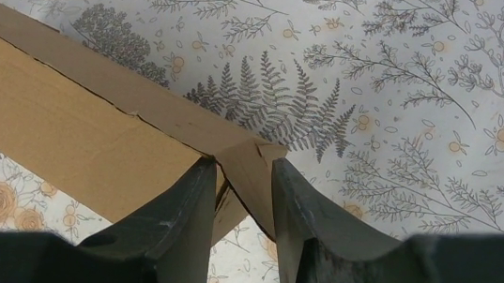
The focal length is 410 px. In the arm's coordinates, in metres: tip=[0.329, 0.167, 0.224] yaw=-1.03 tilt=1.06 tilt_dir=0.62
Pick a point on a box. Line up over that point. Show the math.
Box: pixel (38, 95)
Where the gripper would land: (253, 169)
Error right in the image ≈ -0.110 m
Error up in the image ≈ 0.039 m
Image right, in the arm's axes = (cos(yaw), sin(yaw)) = (cos(-1.03), sin(-1.03)) = (0.515, -0.857)
Image up, in the arm's axes = (-sin(yaw), cos(yaw)) = (0.857, 0.515)
Move = error right · image right + error up · image up = -0.110 · (0.515, -0.857) + 0.039 · (0.857, 0.515) = (-0.023, 0.114) m
New position = tip + move = (0.329, 0.167) + (-0.023, 0.114) = (0.306, 0.281) m
Length of the move = √((-0.023)² + 0.114²) = 0.116 m
Lined up before moving (within 0.02 m)? 0.116 ≥ 0.02, so no
